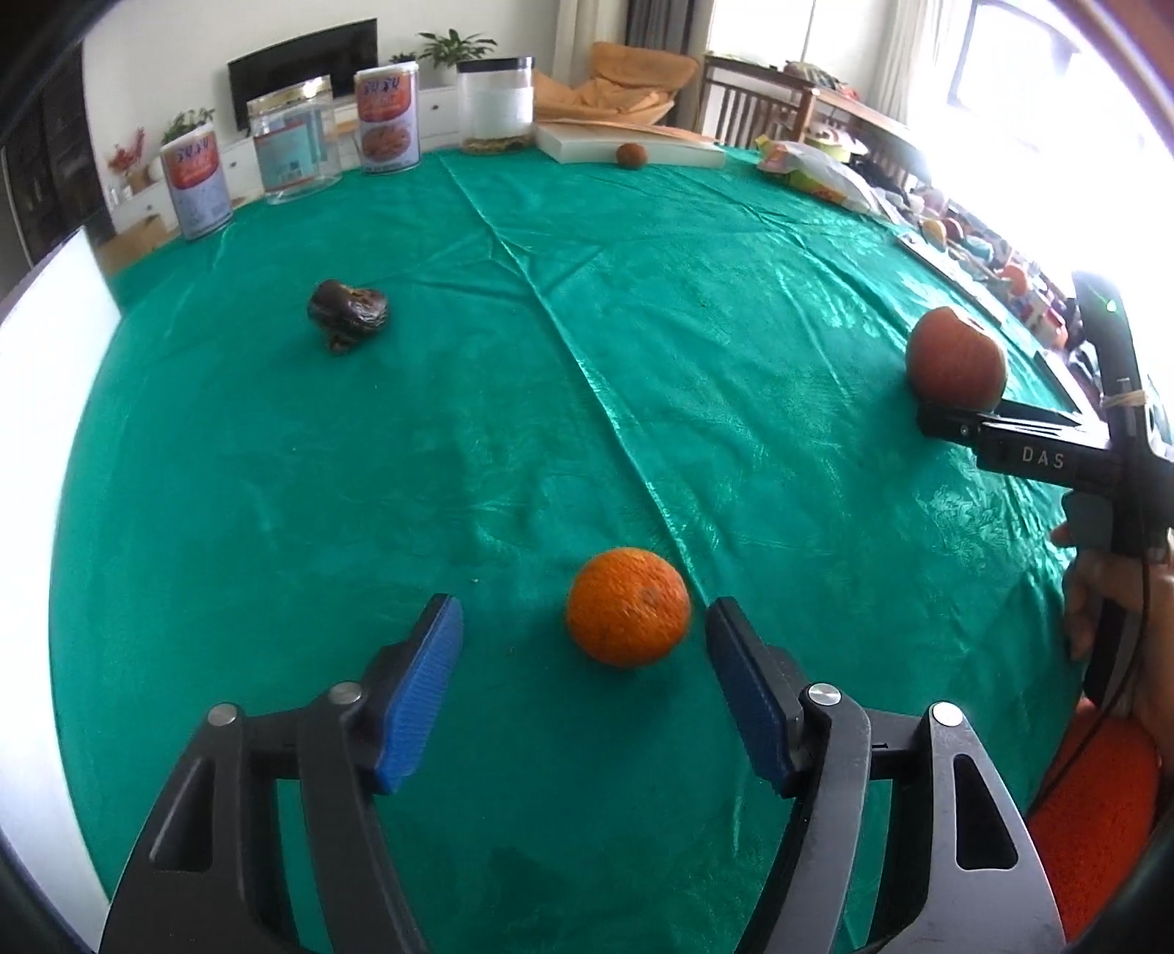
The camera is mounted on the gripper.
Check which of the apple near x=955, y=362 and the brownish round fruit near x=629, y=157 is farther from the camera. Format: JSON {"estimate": "brownish round fruit"}
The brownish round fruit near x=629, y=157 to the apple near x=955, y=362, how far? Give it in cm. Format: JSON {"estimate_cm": 35.3}
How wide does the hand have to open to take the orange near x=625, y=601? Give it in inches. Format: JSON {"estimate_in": 1.2}
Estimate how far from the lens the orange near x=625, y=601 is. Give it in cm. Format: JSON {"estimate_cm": 10.1}
